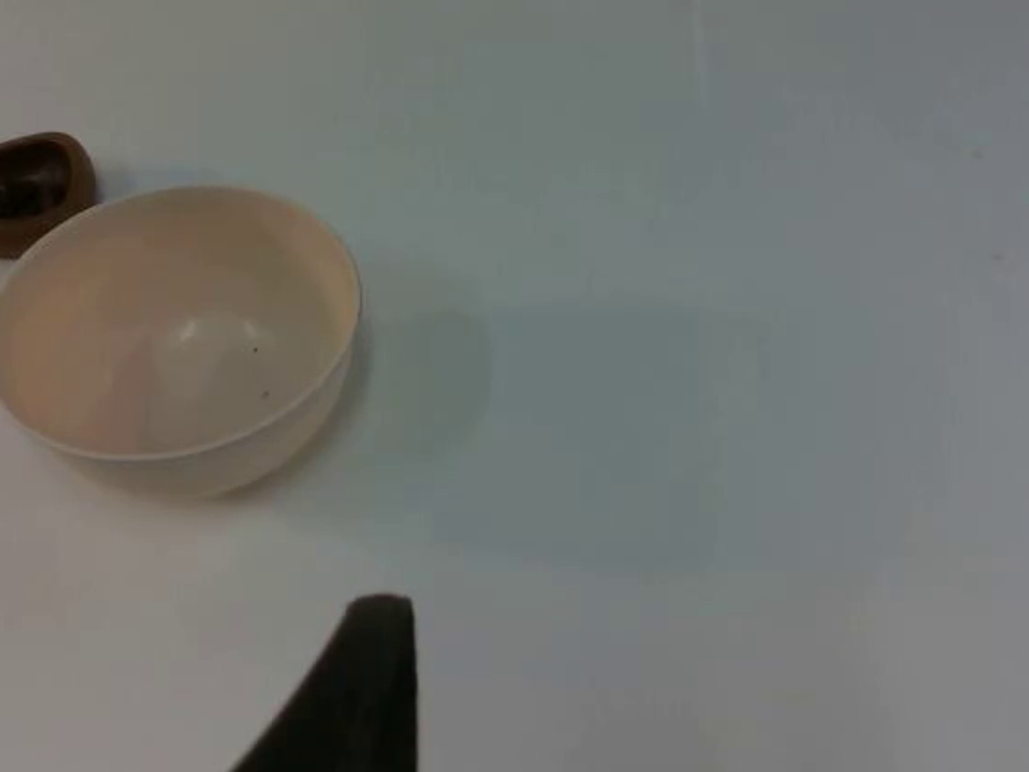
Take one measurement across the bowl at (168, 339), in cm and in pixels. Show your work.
Real span ≈ 14.3 cm
Opposite edges: (15, 265), (342, 389)
Apparent span = √((342 - 15)² + (389 - 265)²) = 350 px
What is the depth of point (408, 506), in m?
0.454
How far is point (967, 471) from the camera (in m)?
0.455
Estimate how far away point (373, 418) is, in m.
0.485
